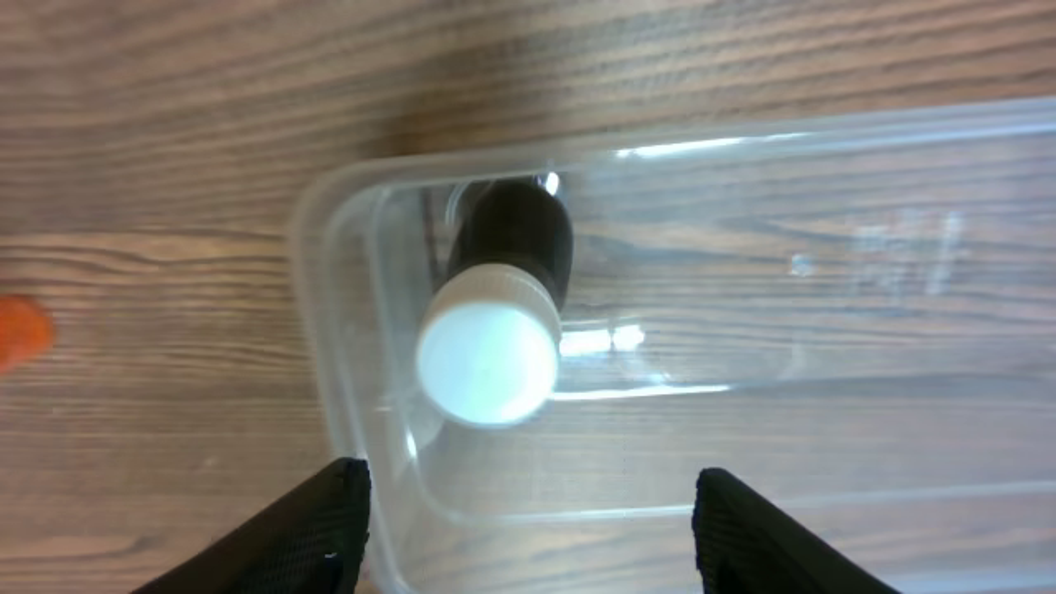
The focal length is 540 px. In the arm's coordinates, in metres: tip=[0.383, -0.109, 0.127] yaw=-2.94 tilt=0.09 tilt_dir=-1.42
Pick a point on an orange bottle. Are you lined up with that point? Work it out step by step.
Orange bottle: at (27, 330)
Where the gripper would land: (525, 434)
Offset right in the picture ≈ -0.203 m
Offset up in the picture ≈ -0.026 m (as if seen from straight overhead; perspective puts the point's pixel above the landing spot)
Picture right, in the arm's axes = (cos(yaw), sin(yaw)) = (cos(-2.94), sin(-2.94)) = (-0.980, -0.200)
Picture up, in the arm's axes = (-sin(yaw), cos(yaw)) = (0.200, -0.980)
Move = offset right · picture right + offset up · picture up = -0.203 · (-0.980, -0.200) + (-0.026) · (0.200, -0.980) = (0.194, 0.066) m
Target = tip + move = (0.383, -0.109) + (0.194, 0.066) = (0.577, -0.043) m
Distance to move = √(0.194² + 0.066²) = 0.205 m
Lined up (within 0.02 m)? 0.205 ≥ 0.02, so no
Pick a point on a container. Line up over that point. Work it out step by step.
Container: at (809, 314)
Where the gripper would land: (525, 434)
Offset right in the picture ≈ 0.119 m
Offset up in the picture ≈ -0.019 m (as if seen from straight overhead; perspective puts the point's pixel above the landing spot)
Picture right, in the arm's axes = (cos(yaw), sin(yaw)) = (cos(-2.94), sin(-2.94)) = (-0.980, -0.200)
Picture up, in the arm's axes = (-sin(yaw), cos(yaw)) = (0.200, -0.980)
Move = offset right · picture right + offset up · picture up = 0.119 · (-0.980, -0.200) + (-0.019) · (0.200, -0.980) = (-0.120, -0.005) m
Target = tip + move = (0.383, -0.109) + (-0.120, -0.005) = (0.263, -0.114) m
Distance to move = √((-0.120)² + (-0.005)²) = 0.120 m
Lined up already (within 0.02 m)? 0.120 ≥ 0.02, so no
